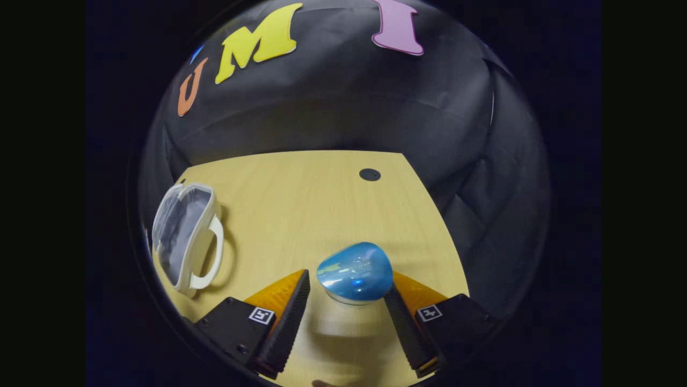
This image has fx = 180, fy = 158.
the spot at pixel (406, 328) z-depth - 73 millimetres
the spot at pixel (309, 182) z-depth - 434 millimetres
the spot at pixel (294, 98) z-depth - 442 millimetres
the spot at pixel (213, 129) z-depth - 485 millimetres
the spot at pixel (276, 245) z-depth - 303 millimetres
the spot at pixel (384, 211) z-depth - 368 millimetres
